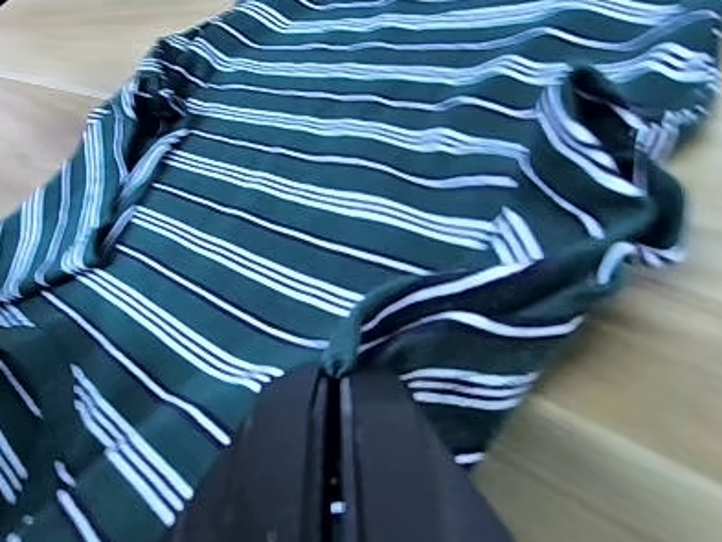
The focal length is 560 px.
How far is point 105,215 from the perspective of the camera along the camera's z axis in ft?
0.88

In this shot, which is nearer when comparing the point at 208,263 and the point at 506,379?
the point at 506,379

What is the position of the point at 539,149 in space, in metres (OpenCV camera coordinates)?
(0.047, -0.032, 0.154)

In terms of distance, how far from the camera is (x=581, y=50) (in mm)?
202

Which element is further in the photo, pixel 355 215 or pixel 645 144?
pixel 355 215

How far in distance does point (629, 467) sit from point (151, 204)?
0.760 feet

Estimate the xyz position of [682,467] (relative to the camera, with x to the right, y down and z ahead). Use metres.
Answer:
(0.064, 0.039, 0.110)

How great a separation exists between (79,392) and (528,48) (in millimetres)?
202

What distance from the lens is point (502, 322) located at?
0.383ft

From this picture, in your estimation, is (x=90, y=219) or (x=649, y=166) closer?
(x=649, y=166)

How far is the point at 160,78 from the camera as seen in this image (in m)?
0.33

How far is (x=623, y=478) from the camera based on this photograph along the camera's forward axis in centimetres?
11.3

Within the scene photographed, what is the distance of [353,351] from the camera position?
10.0 cm

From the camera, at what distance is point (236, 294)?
0.20 m

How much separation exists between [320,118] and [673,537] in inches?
7.99

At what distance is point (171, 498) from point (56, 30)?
626 millimetres

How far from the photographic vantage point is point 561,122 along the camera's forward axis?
0.15 metres

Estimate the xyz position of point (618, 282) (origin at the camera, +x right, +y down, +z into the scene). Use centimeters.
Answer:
(5.7, 0.3, 12.7)

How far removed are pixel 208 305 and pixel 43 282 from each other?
4.06 inches

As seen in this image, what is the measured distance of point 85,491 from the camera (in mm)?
145

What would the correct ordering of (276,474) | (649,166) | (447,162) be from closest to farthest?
1. (276,474)
2. (649,166)
3. (447,162)

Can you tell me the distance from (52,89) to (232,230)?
1.166 feet

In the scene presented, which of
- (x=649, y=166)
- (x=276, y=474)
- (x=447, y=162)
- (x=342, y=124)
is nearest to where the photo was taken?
(x=276, y=474)
